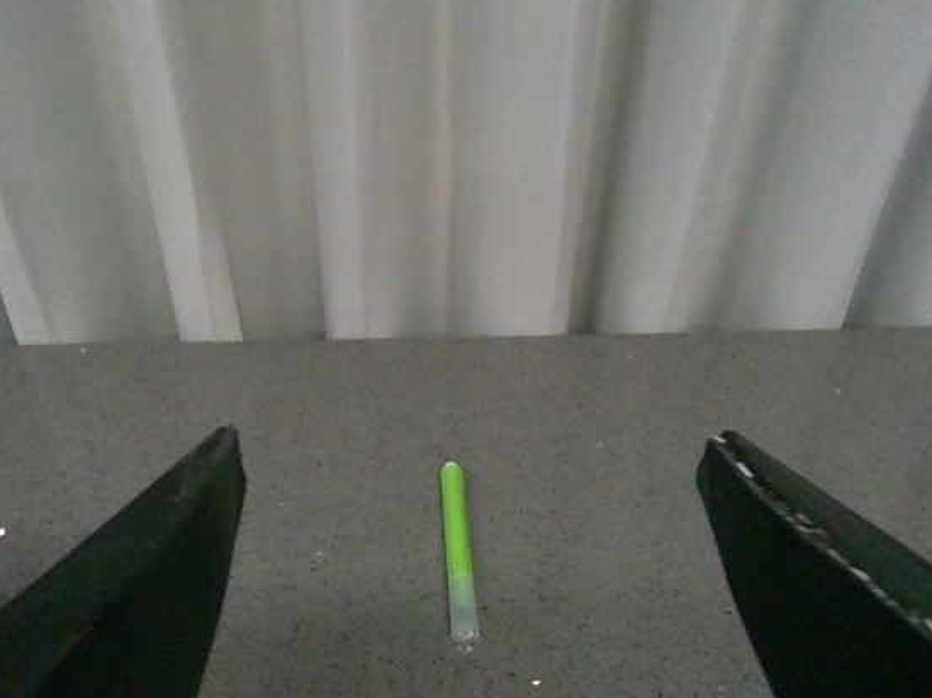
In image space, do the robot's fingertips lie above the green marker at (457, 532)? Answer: Yes.
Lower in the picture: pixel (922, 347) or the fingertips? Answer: The fingertips.
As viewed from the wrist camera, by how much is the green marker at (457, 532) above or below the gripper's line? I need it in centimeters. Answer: Down: 27.7 cm.
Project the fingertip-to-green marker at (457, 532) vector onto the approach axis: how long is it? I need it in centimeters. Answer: ~22.4 cm.
